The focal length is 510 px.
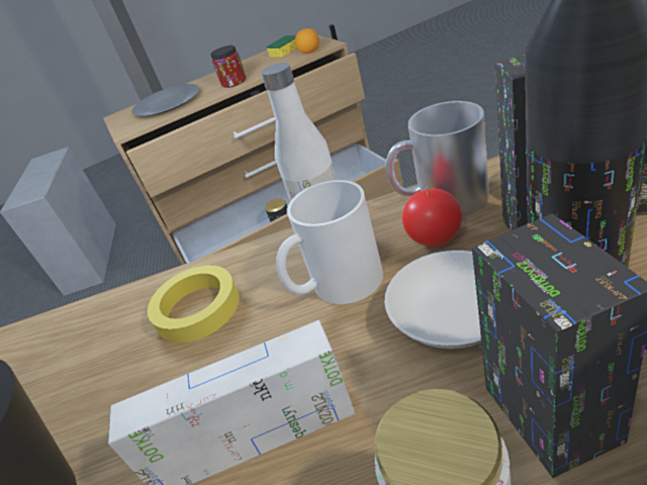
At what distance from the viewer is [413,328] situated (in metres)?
0.492

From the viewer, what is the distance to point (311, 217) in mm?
573

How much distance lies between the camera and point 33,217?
2.167 m

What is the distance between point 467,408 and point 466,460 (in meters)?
0.032

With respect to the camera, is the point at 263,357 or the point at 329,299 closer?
the point at 263,357

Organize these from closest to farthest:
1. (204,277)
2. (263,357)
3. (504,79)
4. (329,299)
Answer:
1. (263,357)
2. (504,79)
3. (329,299)
4. (204,277)

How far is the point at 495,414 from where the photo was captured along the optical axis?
0.414 meters

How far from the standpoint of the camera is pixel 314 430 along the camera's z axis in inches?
17.45

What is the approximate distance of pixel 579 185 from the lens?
401mm

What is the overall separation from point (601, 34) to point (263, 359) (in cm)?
33.4

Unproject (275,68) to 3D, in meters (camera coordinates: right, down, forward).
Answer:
(-0.049, -0.176, 0.516)

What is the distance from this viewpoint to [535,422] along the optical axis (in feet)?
1.164

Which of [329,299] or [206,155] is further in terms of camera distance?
[206,155]

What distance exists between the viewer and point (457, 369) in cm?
45.7

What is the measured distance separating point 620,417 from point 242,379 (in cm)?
27.0

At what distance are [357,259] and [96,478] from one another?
12.50 inches

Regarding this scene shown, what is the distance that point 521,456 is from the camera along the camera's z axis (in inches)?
15.08

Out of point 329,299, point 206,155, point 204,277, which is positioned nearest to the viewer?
point 329,299

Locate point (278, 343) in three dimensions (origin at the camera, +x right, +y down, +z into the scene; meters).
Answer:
(-0.037, 0.082, 0.417)

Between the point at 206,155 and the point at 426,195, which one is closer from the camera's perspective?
the point at 426,195

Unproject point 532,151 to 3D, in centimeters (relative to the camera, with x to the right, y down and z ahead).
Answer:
(17.2, -7.5, 41.9)

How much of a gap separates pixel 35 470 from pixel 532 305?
38.8 cm

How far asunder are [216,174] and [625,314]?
56.99 inches
